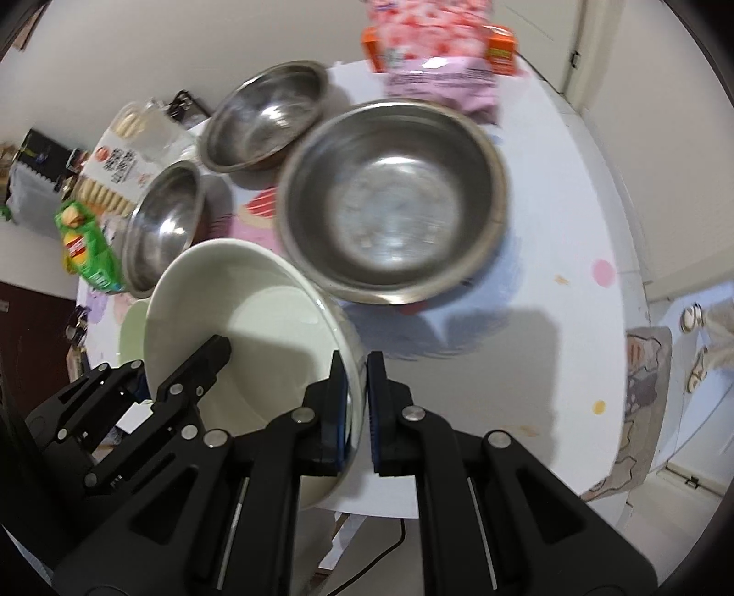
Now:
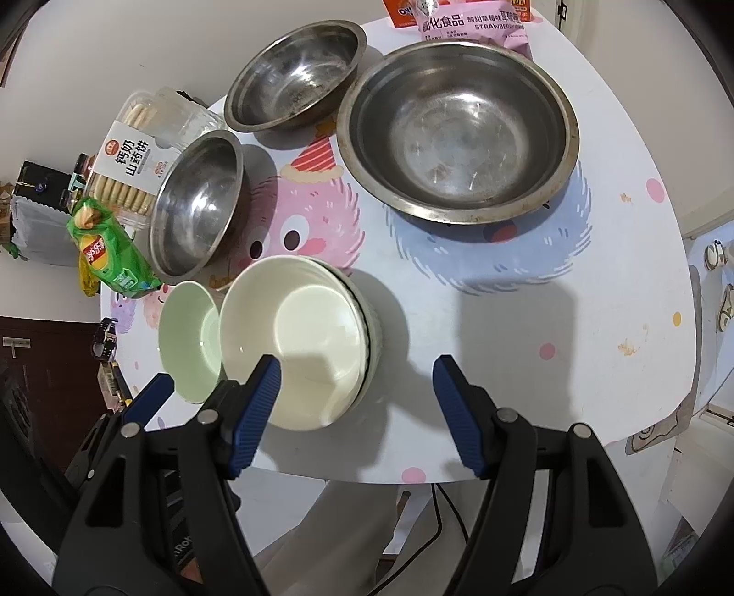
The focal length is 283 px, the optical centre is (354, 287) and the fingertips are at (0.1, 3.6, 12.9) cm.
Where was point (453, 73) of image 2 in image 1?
[403, 135]
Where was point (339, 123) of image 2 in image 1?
[280, 183]
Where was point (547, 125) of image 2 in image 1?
[484, 201]
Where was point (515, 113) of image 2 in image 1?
[457, 183]
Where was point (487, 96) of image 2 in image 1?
[433, 162]
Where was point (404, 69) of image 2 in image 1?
[349, 131]
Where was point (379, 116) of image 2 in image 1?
[318, 177]
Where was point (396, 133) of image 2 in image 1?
[333, 194]
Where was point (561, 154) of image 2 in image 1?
[478, 237]
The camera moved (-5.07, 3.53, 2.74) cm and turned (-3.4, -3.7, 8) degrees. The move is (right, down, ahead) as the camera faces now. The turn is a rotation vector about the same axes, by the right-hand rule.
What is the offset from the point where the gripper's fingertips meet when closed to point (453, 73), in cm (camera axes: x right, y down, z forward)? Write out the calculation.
Same point in image 1: (403, 135)
Lens distortion: too large to triangulate
Depth by eye ≈ 18.7 cm
Right of the camera ≈ 8.9 cm
Down from the camera ≈ -19.2 cm
From the fingertips = (right, down, depth) − fingertips = (8.9, -19.2, 18.7) − (0.1, 3.6, 12.9) = (8.8, -22.8, 5.8) cm
Between the fingers? no
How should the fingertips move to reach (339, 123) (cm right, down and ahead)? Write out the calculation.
Same point in image 1: (280, 183)
Lens distortion: too large to triangulate
Depth by eye ≈ 19.3 cm
Right of the camera ≈ -1.2 cm
Down from the camera ≈ -12.8 cm
From the fingertips = (right, down, depth) − fingertips = (-1.2, -12.8, 19.3) − (0.1, 3.6, 12.9) = (-1.3, -16.4, 6.4) cm
Between the fingers? no
